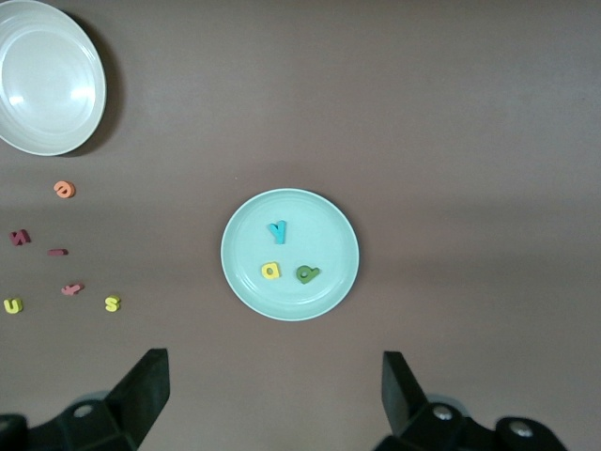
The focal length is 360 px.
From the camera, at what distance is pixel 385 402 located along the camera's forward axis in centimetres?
14.2

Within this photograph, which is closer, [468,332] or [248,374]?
[468,332]

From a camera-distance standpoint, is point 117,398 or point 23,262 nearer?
point 117,398

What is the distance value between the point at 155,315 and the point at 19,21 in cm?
45.8

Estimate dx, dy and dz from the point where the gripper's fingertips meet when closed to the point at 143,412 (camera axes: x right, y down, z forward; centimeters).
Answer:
(-4.5, 0.5, -3.9)

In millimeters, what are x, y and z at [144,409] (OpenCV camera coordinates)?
(-56, 64, 126)

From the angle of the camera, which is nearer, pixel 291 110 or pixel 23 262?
pixel 291 110

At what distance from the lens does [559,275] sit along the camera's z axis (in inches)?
20.52

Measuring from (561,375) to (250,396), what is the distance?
49.4cm

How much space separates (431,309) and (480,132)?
264 millimetres

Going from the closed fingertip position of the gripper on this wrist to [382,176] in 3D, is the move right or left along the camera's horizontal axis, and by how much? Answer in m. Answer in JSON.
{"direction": "right", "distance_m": 0.123}

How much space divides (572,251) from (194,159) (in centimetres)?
55.7

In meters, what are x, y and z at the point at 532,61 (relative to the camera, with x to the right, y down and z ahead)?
(0.295, -0.212, 0.462)

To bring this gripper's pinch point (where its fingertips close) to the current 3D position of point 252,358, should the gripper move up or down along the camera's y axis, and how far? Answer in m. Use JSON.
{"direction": "down", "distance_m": 0.156}

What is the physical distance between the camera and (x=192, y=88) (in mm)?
505

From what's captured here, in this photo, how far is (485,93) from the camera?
18.69 inches

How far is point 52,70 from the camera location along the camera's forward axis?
0.509 m

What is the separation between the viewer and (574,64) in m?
0.459

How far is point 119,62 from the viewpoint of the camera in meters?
0.506

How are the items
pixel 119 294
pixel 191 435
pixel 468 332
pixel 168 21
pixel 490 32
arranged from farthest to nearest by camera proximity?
pixel 191 435, pixel 119 294, pixel 468 332, pixel 168 21, pixel 490 32

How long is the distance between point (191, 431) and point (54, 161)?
505 mm

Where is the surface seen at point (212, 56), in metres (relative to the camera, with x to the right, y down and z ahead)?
(-0.123, -0.232, 0.494)

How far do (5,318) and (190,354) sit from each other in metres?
0.328

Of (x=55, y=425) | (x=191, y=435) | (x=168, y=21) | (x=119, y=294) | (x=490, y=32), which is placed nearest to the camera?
(x=55, y=425)

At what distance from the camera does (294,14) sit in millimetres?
473

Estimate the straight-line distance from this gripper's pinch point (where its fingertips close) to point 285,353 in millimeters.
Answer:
448

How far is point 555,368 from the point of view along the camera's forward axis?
0.554 metres
